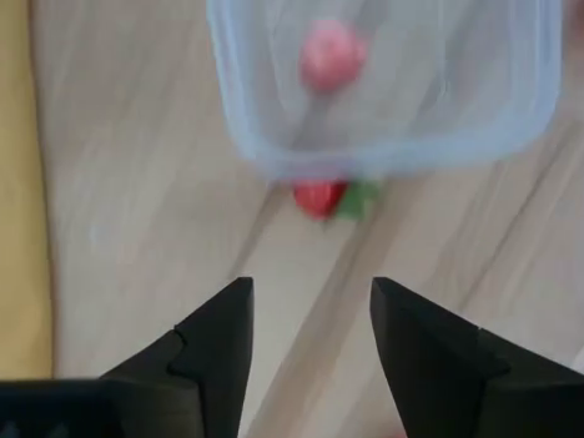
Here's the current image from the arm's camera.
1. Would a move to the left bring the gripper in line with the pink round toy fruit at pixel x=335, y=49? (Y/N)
N
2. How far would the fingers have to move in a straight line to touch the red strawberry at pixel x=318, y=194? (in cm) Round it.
9 cm
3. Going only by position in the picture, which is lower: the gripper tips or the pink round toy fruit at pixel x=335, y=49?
the gripper tips
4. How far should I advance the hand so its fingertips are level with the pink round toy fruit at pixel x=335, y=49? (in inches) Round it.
4 in
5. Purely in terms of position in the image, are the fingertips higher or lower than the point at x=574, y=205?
lower
